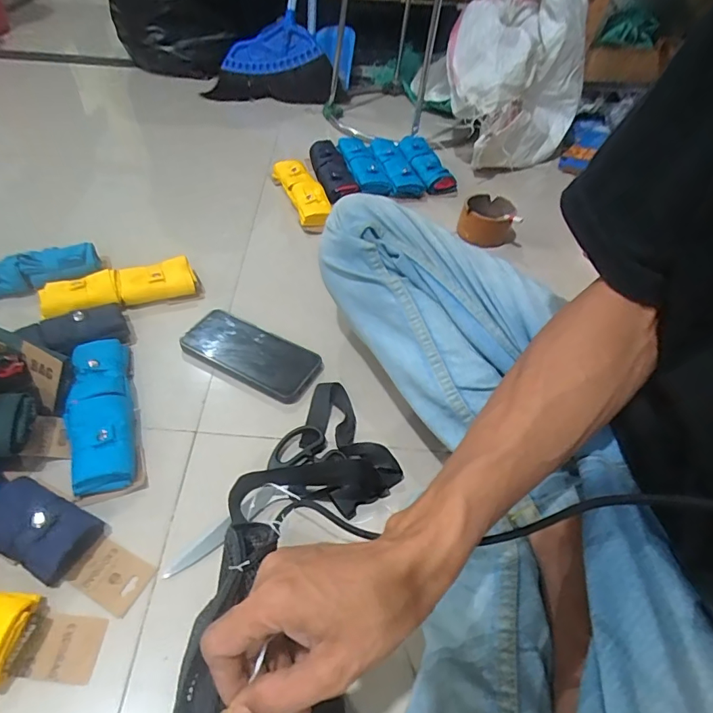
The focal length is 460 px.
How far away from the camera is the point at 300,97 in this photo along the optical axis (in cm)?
118.0

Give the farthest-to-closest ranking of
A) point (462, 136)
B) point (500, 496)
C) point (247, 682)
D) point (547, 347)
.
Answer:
point (462, 136) → point (547, 347) → point (500, 496) → point (247, 682)

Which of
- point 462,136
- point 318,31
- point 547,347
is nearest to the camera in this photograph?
point 547,347

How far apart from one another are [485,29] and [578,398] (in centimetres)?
90.5

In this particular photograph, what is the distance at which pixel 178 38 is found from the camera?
1.195 metres

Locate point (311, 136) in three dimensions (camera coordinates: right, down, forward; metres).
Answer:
(-0.124, -0.565, 1.210)

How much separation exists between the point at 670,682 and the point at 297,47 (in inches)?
54.17

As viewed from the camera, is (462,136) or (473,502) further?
(462,136)

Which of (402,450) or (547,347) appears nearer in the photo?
(547,347)

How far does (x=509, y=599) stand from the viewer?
32.9cm

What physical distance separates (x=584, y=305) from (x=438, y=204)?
62.3 centimetres

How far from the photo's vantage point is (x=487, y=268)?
19.48 inches

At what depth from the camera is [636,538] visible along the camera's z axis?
0.323 meters

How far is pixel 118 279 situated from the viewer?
1.908ft

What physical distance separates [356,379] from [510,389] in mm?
251

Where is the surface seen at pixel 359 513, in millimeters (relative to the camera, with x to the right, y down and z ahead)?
(1, 153, 438)

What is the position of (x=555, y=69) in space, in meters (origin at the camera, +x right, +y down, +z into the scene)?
(0.397, -0.580, 1.011)

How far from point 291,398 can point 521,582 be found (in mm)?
287

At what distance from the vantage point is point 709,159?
0.276m

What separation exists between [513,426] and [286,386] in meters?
0.287

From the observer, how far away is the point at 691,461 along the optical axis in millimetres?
300

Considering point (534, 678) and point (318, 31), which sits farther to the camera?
point (318, 31)

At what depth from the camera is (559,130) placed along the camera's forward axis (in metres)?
1.088
